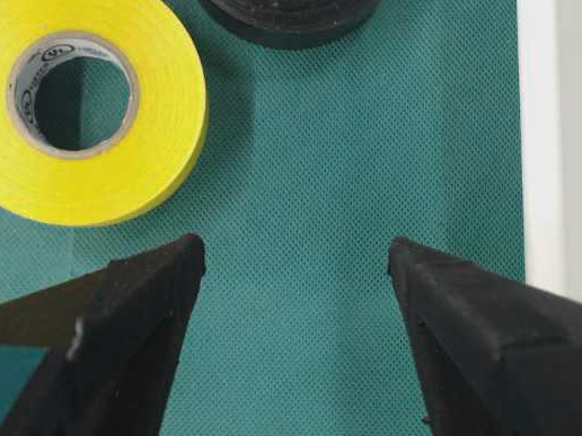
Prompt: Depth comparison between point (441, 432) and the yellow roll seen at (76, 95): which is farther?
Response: yellow roll seen at (76, 95)

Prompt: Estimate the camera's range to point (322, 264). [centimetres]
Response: 23.0

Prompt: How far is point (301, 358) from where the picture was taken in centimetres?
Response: 22.8

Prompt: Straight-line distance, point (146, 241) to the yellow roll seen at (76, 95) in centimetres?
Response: 5.0

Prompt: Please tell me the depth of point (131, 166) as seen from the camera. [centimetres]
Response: 20.9

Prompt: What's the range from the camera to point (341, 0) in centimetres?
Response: 21.7

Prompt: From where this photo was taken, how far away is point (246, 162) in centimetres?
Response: 23.1

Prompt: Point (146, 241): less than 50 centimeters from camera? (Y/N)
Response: Y

